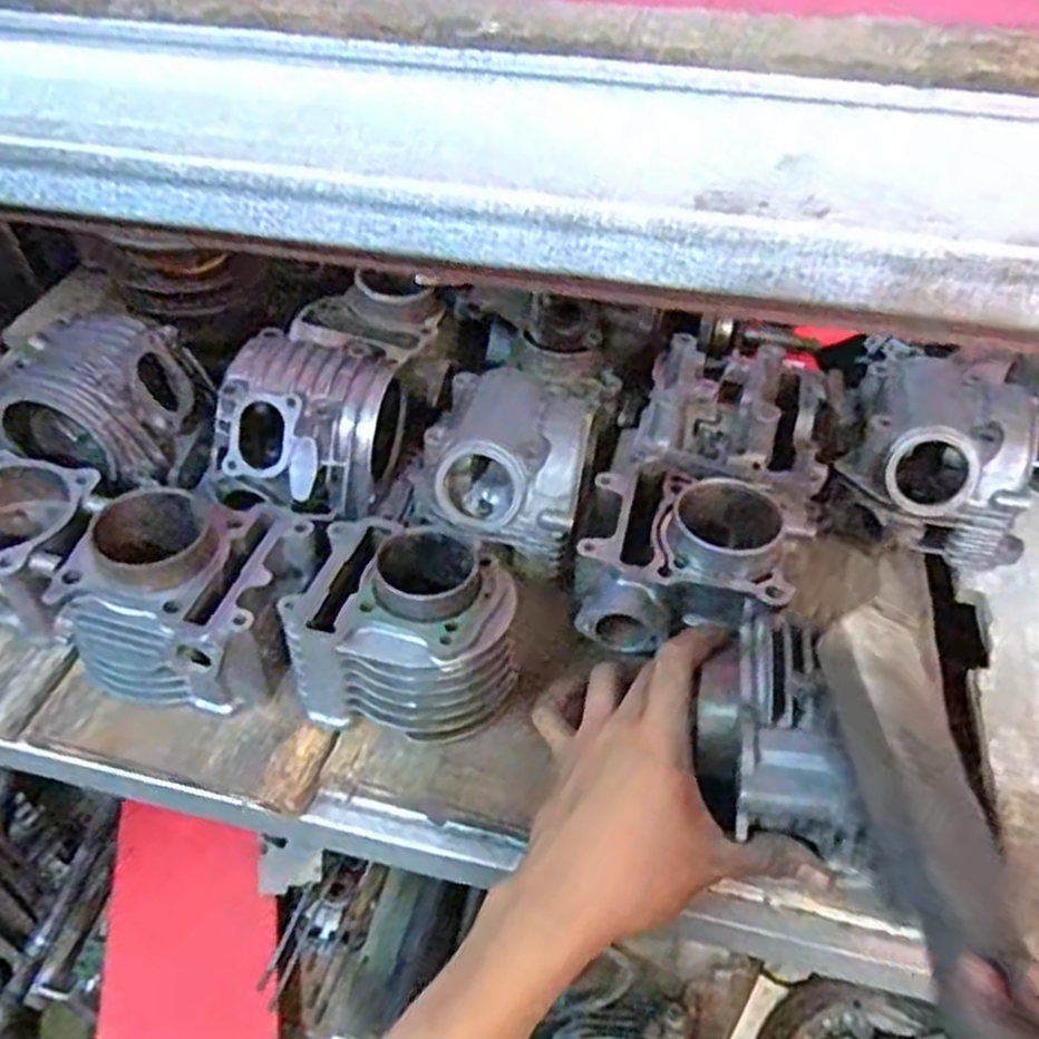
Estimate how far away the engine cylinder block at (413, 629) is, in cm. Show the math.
Edge pixels: (278, 612), (516, 612)
True span: about 13.4 cm
Span in pixels = 516 - 278 = 238 px
Focal length: about 890 px
Depth = focal length * true span / span in pixels = 890 * 13.4 / 238 = 50.1 cm
